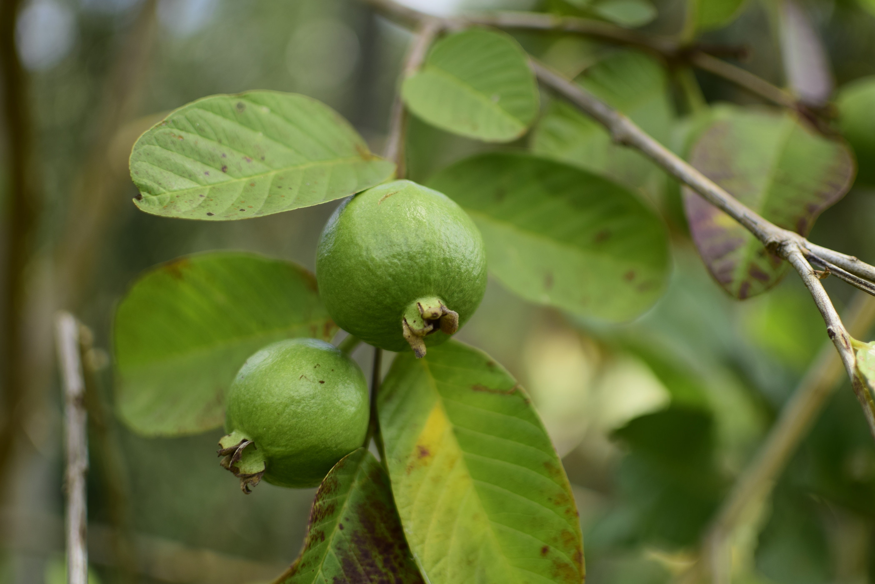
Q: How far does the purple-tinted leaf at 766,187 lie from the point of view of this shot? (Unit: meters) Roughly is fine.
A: 0.24 meters
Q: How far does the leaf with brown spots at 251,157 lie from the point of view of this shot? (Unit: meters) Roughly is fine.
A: 0.19 meters
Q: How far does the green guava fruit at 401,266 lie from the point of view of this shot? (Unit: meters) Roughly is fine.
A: 0.18 meters
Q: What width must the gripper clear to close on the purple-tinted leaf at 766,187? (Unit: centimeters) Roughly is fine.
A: 4 centimeters
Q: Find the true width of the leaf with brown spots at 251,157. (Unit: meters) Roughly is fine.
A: 0.03 meters
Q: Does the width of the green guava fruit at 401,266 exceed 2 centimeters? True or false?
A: true
